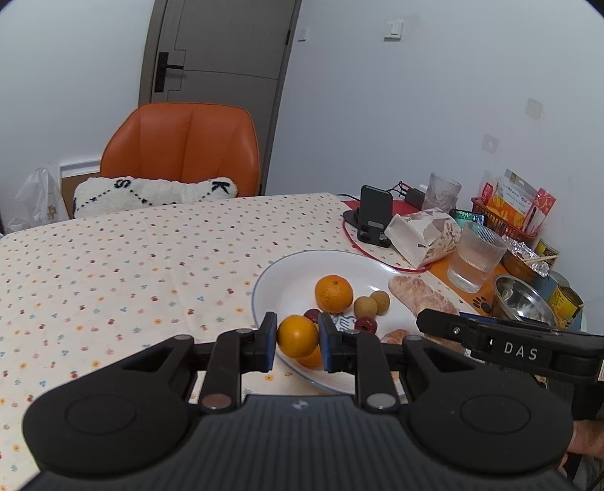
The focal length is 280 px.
depth of point (416, 97)
[cm]
approximately 88.2 cm
How far back from the lens is point (168, 147)? [cm]
approximately 71.7 cm
What's the as-the-crow-flies distance from point (94, 199) to point (221, 83)? [cm]
approximately 119.1 cm
